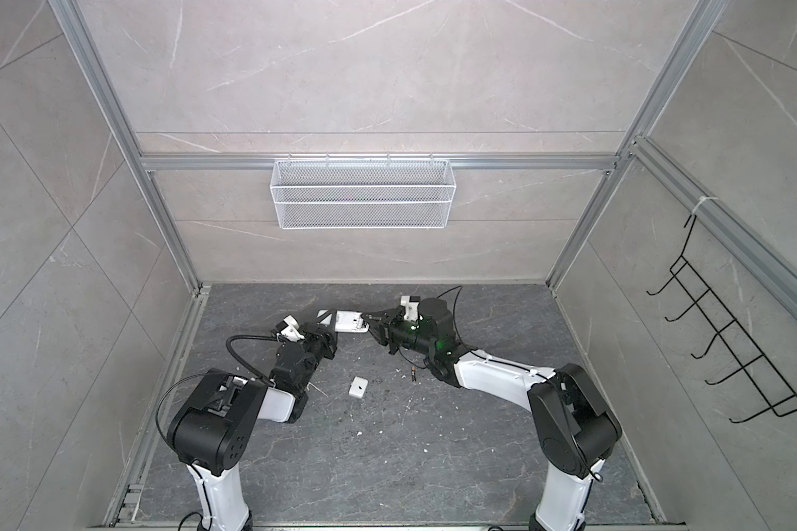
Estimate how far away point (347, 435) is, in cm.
90.8
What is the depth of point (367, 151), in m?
0.921
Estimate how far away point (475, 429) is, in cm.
91.9
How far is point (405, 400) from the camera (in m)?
0.972
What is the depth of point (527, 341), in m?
1.087
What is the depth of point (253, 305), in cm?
117.4
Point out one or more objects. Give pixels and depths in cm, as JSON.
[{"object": "white wire mesh basket", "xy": [308, 201], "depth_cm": 101.4}, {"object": "left aluminium frame post", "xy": [110, 98], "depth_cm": 80.9}]
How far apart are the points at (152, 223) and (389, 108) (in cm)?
70.0
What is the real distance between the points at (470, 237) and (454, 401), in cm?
49.6
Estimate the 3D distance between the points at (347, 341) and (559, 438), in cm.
66.2
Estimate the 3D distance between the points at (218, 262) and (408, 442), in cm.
80.2
